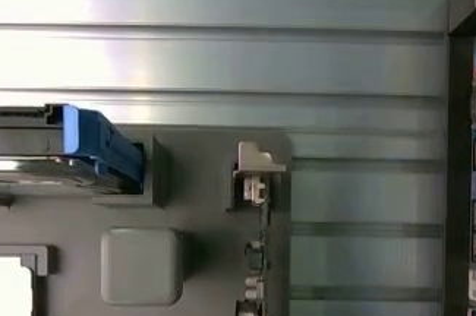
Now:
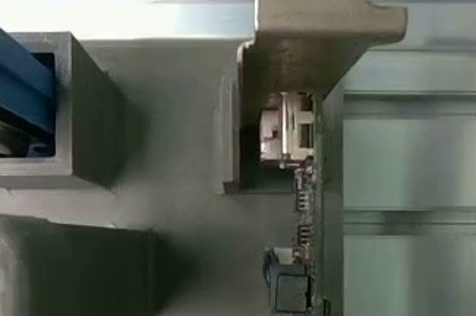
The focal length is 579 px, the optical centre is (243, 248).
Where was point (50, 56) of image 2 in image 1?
[141, 144]
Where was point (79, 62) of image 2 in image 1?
[156, 148]
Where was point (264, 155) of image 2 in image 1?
[245, 197]
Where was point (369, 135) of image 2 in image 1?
[307, 180]
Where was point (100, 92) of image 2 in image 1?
[161, 158]
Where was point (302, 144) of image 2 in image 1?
[259, 196]
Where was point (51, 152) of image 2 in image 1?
[141, 192]
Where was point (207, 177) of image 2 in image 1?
[216, 203]
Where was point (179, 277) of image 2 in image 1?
[200, 257]
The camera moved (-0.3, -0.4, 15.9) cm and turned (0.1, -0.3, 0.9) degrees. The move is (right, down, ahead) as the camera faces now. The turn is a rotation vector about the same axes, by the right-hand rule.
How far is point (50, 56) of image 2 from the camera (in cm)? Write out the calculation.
In image 1: (141, 144)
Lens distortion: small
With the camera's turn undone = (141, 144) rotated by (-0.1, 0.3, -0.9) degrees = (143, 147)
Shift in x = 143 - 50 = 93 px
Pixels from centre = 143 - 243 = -100 px
Depth = (focal length * move right - pixels from centre * move ahead) / shift = (579 * (-0.3) - (-100) * 15.9) / 93 = (-173.7 - (-1590)) / 93 = 1416.3 / 93 = 15.2 cm
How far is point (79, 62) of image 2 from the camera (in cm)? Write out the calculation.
In image 1: (156, 148)
Lens distortion: small
With the camera's turn undone = (156, 148) rotated by (-0.1, 0.3, -0.9) degrees = (158, 150)
Shift in y = 150 - 62 = 88 px
Pixels from centre = 150 - 248 = -98 px
Depth = (focal length * move down - pixels from centre * move ahead) / shift = (579 * (-0.4) - (-98) * 15.9) / 88 = (-231.6 - (-1558.2)) / 88 = 1326.6 / 88 = 15.1 cm
